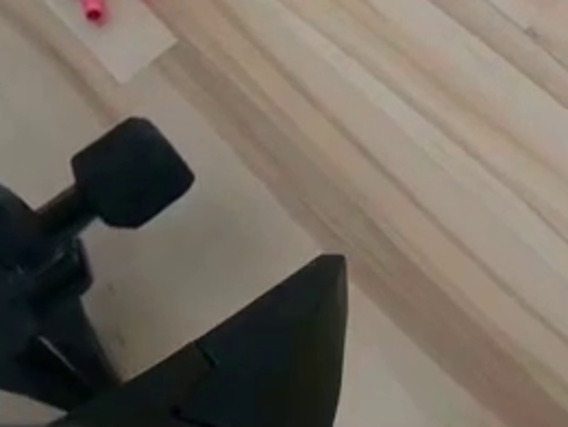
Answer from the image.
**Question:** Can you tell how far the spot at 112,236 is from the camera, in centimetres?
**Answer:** About 39.3 cm

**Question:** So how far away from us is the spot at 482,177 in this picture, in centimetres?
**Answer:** About 35.6 cm

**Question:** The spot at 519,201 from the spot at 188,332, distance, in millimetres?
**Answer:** About 177 mm

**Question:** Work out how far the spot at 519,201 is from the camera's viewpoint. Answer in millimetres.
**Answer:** About 347 mm

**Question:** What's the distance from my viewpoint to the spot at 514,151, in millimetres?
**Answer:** About 356 mm

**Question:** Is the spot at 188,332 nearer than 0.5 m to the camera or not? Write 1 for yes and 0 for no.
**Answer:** 1

